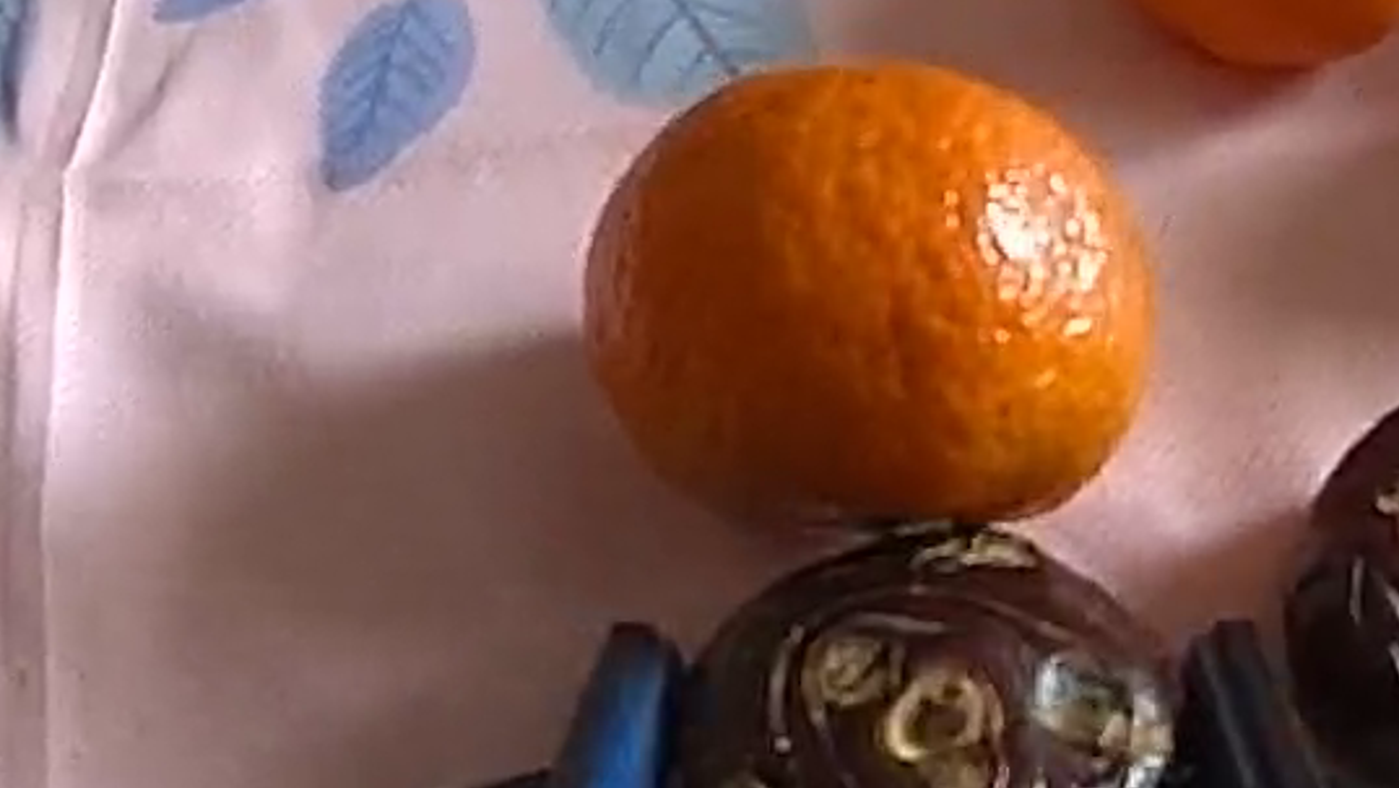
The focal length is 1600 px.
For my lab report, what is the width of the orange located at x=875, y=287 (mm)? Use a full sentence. To fit around the orange located at x=875, y=287, the fingers should spread 42 millimeters.
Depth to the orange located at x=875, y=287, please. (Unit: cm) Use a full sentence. The orange located at x=875, y=287 sits 11 centimeters from the camera.
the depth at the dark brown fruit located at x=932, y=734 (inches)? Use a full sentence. Relative to the camera, the dark brown fruit located at x=932, y=734 sits at a depth of 4 inches.
